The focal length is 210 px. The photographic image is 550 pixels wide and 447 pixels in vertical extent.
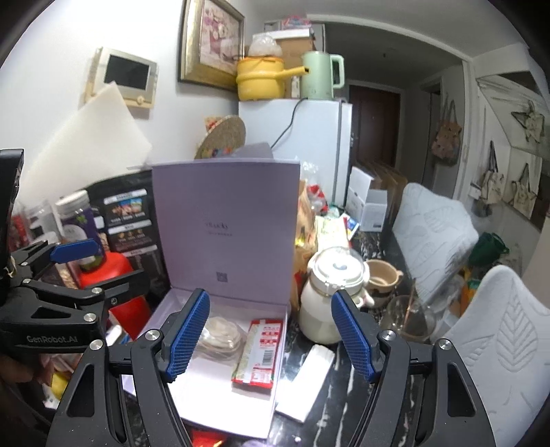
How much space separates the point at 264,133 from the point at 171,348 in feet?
3.10

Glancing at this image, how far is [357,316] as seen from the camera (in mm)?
92

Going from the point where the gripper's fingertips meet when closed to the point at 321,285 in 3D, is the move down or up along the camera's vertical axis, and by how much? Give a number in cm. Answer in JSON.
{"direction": "down", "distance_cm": 3.3}

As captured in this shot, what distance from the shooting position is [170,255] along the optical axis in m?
0.34

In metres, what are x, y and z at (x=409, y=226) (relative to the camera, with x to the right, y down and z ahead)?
(0.479, -0.029, 0.619)

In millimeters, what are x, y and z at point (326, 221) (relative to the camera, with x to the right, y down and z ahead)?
(164, -40, 612)

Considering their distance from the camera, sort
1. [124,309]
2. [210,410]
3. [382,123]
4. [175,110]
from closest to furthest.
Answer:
[210,410]
[124,309]
[175,110]
[382,123]

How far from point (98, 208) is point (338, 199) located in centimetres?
89.7

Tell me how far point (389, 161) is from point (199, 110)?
3.47 metres

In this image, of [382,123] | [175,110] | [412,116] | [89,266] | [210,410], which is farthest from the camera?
[382,123]

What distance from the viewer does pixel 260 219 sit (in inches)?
11.20

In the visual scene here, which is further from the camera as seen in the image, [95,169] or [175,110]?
[175,110]

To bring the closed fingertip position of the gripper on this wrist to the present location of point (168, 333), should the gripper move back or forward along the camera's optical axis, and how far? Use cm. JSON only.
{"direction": "back", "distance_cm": 5.1}

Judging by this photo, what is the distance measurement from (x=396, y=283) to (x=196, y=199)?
39.5cm

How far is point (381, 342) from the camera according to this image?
0.242 feet

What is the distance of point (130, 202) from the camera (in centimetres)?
31.0

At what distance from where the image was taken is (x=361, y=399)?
0.746 ft

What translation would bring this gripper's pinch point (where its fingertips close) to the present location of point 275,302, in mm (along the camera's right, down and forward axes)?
(8, 75, 212)

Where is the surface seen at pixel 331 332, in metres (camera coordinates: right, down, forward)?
(0.096, 0.153, 0.299)

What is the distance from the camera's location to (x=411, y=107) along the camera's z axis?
2.29m

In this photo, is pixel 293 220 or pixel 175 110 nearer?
pixel 293 220

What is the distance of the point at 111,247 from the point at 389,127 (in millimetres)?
3898

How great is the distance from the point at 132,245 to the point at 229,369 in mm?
270

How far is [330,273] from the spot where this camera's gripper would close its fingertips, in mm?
164

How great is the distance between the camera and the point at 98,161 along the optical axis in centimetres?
34.3

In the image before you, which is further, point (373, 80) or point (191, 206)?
point (373, 80)

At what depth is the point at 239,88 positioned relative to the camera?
2.604 feet
